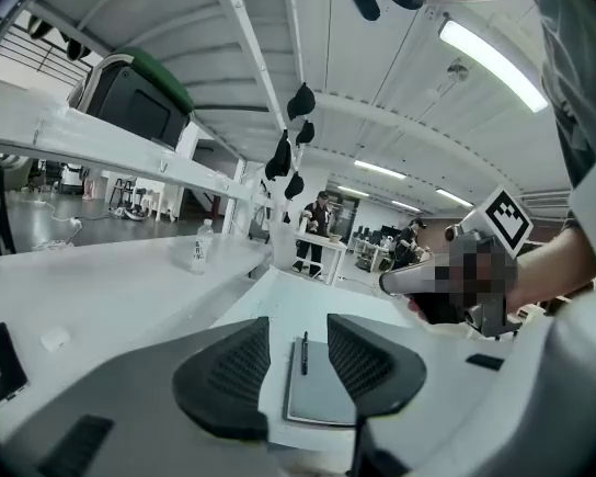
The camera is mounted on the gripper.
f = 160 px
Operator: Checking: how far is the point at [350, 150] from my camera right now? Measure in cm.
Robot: 360.7
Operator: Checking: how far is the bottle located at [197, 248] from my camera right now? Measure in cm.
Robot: 58.3
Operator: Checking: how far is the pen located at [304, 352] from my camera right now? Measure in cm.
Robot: 34.6
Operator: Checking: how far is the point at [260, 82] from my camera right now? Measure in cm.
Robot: 44.0
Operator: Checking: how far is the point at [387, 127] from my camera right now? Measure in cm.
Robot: 229.1
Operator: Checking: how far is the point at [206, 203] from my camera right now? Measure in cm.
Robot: 442.7
